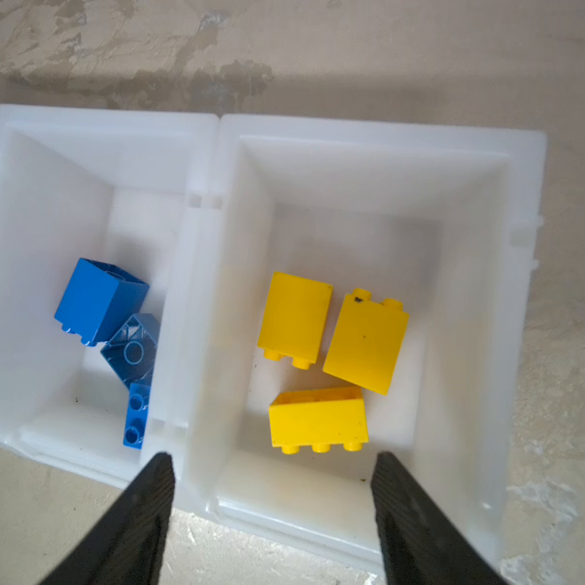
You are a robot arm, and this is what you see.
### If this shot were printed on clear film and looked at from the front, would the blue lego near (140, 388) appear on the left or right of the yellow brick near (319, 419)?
left

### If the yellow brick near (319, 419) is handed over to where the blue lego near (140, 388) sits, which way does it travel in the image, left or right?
left

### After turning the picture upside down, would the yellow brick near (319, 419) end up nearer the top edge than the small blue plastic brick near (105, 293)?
yes

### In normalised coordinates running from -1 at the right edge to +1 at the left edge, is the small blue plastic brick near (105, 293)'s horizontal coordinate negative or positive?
positive

